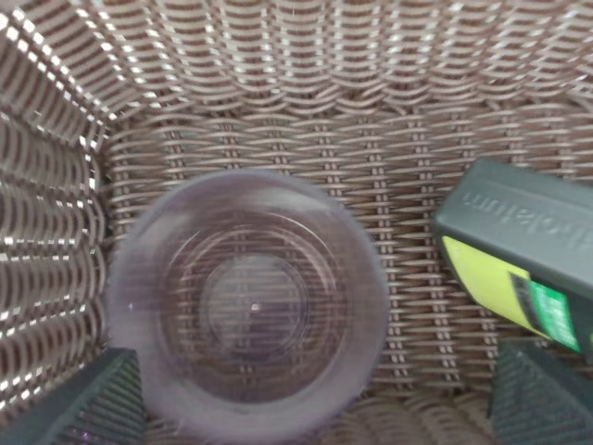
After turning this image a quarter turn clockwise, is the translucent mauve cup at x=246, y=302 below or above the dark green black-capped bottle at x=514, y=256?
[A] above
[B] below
A
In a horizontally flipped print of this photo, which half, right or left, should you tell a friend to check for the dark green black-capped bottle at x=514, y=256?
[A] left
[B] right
A
